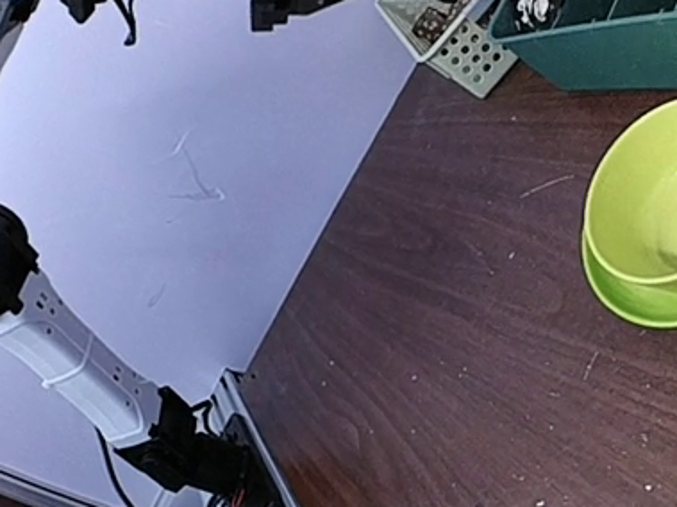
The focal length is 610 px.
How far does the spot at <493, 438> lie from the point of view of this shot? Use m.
0.380 meters
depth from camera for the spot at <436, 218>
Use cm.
56.9 centimeters
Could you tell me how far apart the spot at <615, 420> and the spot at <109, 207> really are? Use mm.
647 millimeters
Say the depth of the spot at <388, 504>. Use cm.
43.3 centimeters
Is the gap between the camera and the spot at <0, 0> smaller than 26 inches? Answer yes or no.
Yes
